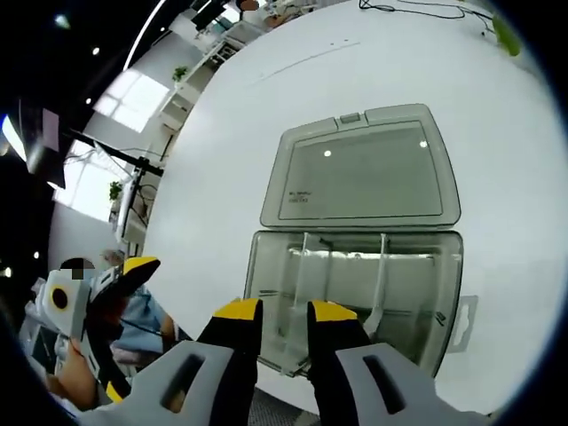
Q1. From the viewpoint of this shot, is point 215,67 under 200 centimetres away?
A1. No

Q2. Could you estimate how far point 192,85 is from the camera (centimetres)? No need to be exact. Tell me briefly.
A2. The range from the camera to point 192,85 is 259 centimetres.

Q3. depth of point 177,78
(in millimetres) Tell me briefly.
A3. Relative to the camera, point 177,78 sits at a depth of 2730 millimetres.

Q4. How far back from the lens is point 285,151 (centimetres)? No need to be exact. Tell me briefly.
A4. The z-distance from the camera to point 285,151 is 20 centimetres.

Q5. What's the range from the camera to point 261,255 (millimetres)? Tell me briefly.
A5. The z-distance from the camera to point 261,255 is 163 millimetres.

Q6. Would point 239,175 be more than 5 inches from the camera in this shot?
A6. Yes

